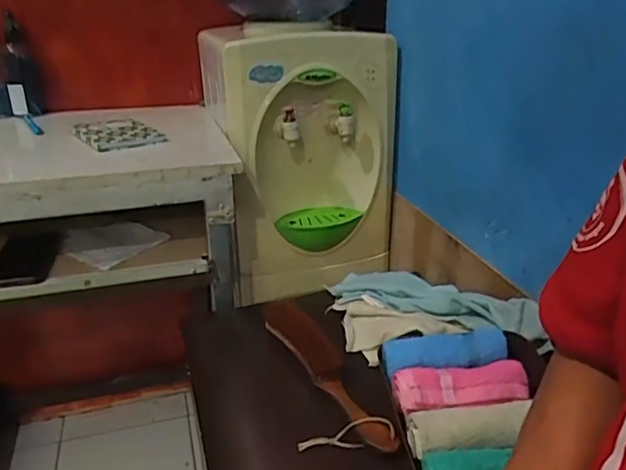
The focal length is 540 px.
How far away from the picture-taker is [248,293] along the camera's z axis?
105.7 cm

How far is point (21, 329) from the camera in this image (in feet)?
4.14

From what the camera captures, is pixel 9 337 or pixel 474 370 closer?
pixel 474 370

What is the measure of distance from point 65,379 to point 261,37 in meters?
1.03

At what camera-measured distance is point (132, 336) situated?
1416 millimetres

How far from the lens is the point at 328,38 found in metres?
0.98

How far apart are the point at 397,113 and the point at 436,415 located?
2.018 ft

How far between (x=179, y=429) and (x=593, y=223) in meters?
1.20

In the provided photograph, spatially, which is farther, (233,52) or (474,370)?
(233,52)

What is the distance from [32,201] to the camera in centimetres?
71.5

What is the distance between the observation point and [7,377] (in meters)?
1.34

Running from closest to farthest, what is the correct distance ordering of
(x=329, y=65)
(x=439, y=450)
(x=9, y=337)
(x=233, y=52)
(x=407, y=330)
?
(x=439, y=450) < (x=407, y=330) < (x=233, y=52) < (x=329, y=65) < (x=9, y=337)

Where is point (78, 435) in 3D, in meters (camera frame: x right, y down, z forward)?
(-0.582, 0.499, 1.354)

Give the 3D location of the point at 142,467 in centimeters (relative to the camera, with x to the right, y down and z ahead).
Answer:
(-39.9, 54.5, 127.6)

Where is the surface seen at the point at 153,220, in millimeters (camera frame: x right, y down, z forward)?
(-273, -25, 931)

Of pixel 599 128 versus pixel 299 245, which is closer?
pixel 599 128

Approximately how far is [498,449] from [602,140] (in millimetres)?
359

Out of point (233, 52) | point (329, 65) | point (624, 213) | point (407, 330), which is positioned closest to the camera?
point (624, 213)

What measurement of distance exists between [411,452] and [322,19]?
790mm

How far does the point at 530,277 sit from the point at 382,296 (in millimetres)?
193

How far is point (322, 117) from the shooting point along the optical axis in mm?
1002

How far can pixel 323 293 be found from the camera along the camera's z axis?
825 millimetres

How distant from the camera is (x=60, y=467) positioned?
4.250 feet
